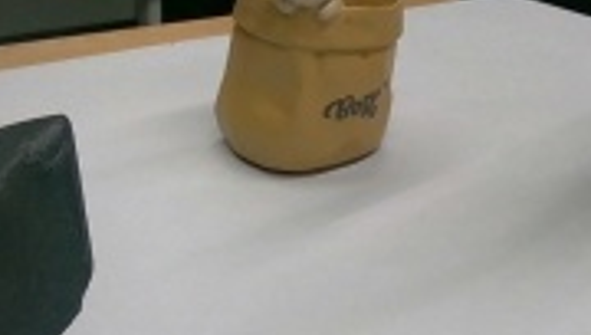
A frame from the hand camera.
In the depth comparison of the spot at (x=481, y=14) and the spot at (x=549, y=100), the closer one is the spot at (x=549, y=100).
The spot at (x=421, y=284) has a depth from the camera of 26.1 centimeters.
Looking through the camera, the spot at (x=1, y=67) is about 47.3 centimeters away.
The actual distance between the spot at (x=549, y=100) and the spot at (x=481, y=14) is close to 22.2 centimeters.
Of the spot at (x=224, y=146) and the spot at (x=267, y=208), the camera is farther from the spot at (x=224, y=146).
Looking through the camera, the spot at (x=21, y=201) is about 7.7 centimeters away.
